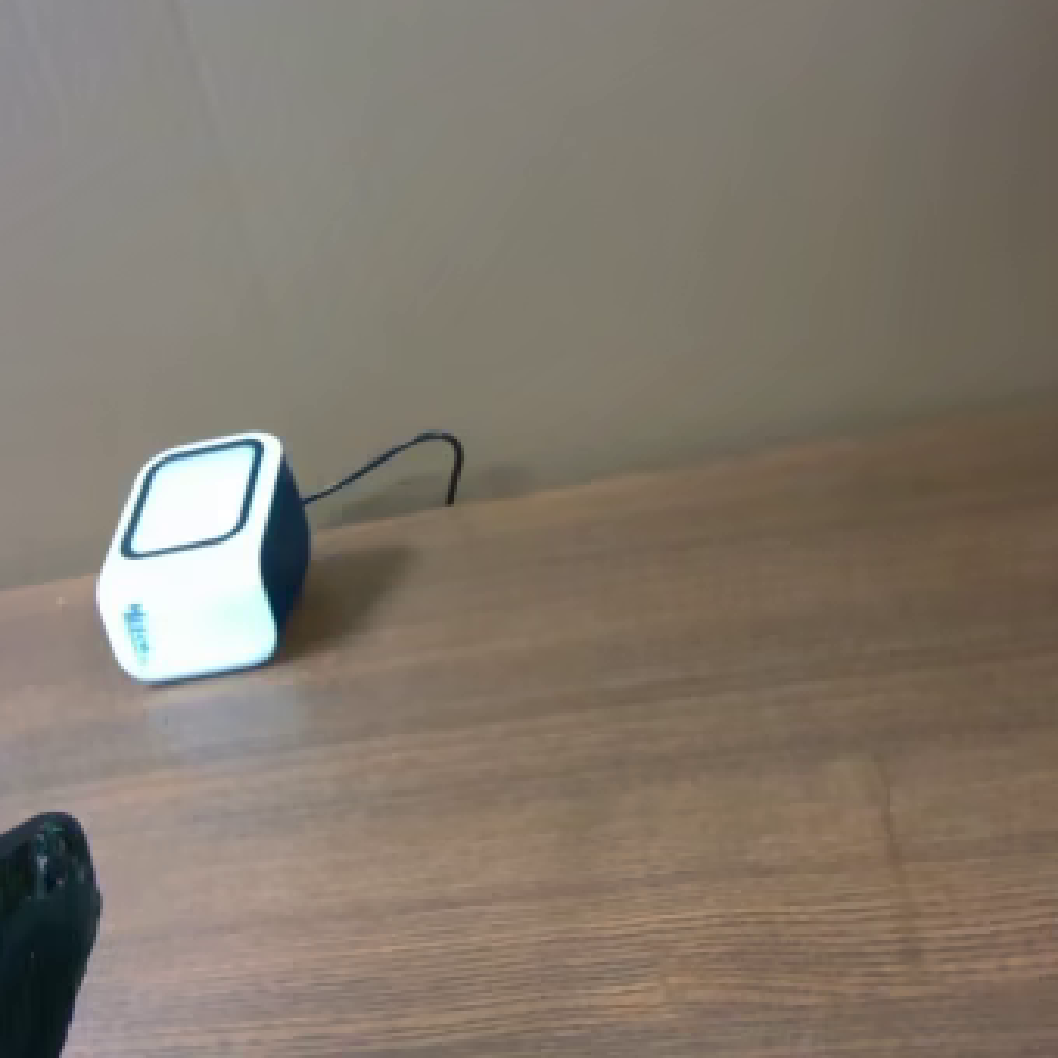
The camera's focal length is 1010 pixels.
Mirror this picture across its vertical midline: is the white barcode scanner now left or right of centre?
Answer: right
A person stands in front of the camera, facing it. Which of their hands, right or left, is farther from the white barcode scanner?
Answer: left
